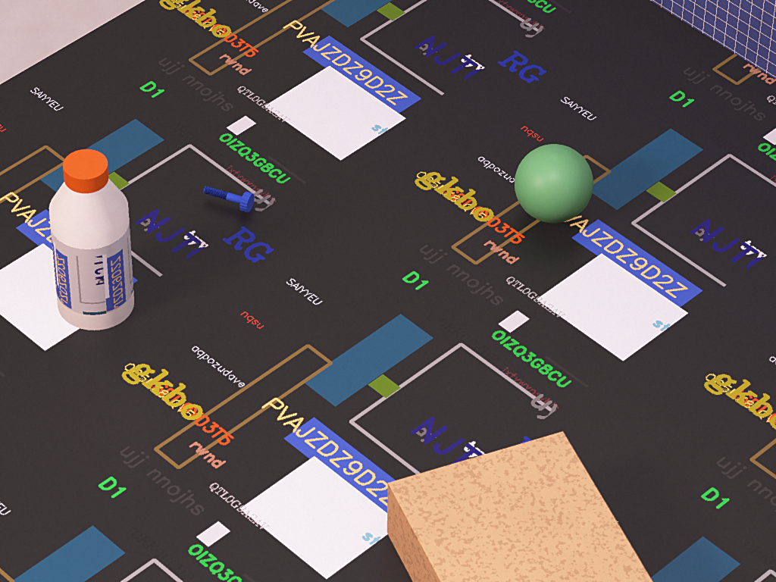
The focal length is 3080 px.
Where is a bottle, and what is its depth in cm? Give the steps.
Pixel: (91, 245)
Edges: (52, 242), (130, 236)
Span in pixels = √((130 - 52)² + (242 - 236)²) = 78 px
Real span ≈ 5.3 cm
Distance from the camera = focal length × real span / span in pixels = 3080 × 5.3 / 78 = 209.3 cm
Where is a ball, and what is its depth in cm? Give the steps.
Pixel: (553, 183)
Edges: (514, 183), (592, 183)
Span in pixels = 592 - 514 = 78 px
Real span ≈ 5.6 cm
Distance from the camera = focal length × real span / span in pixels = 3080 × 5.6 / 78 = 221.1 cm
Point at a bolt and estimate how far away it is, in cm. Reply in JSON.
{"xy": [242, 200], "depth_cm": 222.5}
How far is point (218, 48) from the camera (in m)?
2.362
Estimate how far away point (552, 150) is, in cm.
220.1
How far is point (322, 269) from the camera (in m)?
2.193
